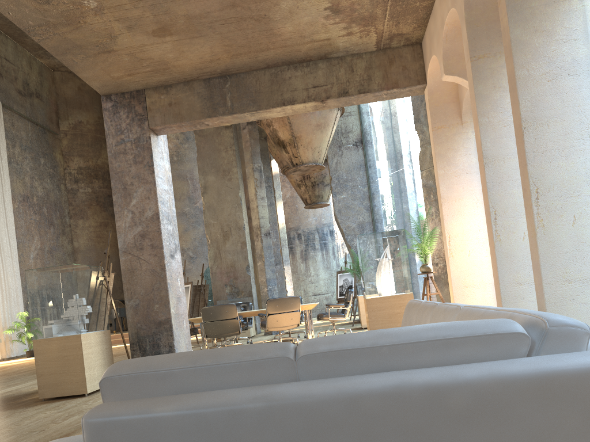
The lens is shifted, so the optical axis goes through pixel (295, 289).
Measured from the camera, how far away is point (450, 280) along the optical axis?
6464 millimetres

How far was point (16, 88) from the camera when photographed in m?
18.5

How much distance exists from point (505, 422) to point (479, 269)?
18.4 ft

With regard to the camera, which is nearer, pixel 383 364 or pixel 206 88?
pixel 383 364

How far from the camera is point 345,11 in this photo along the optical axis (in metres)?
5.48

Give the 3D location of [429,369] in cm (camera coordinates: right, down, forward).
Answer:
(32, 19, 119)

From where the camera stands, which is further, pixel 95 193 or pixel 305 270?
pixel 95 193

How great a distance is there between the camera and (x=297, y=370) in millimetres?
1278

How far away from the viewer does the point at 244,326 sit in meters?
10.3

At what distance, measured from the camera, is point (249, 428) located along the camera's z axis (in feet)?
3.80

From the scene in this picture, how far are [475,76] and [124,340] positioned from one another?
17.9 feet

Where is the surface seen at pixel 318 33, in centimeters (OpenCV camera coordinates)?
(27, -297, 586)

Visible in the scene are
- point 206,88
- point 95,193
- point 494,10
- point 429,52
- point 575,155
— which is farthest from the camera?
point 95,193

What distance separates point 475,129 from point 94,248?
1972 centimetres

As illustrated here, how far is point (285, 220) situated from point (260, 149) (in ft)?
18.7

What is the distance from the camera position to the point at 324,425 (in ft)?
3.75

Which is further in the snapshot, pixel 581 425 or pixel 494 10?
pixel 494 10

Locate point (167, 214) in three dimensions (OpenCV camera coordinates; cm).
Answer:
(-177, -103, 703)

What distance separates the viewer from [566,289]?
11.5ft

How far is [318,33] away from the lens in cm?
586

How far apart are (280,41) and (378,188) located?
20.0 meters

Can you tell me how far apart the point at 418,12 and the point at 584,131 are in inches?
119

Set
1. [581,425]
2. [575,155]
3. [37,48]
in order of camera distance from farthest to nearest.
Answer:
[37,48]
[575,155]
[581,425]
